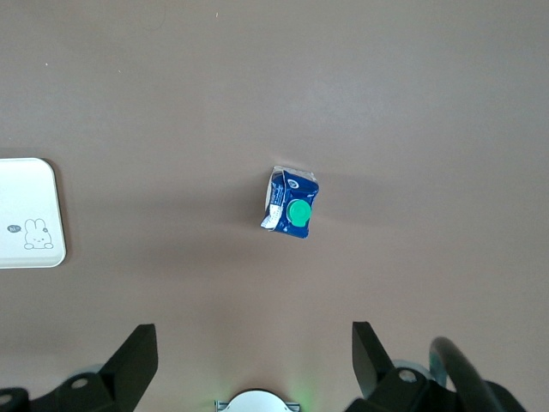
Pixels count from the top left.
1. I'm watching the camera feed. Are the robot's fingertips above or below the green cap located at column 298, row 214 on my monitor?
below
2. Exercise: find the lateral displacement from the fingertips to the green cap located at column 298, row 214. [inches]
1.7 right
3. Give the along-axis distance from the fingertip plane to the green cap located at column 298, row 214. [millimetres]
281
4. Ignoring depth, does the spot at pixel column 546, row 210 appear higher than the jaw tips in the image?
yes
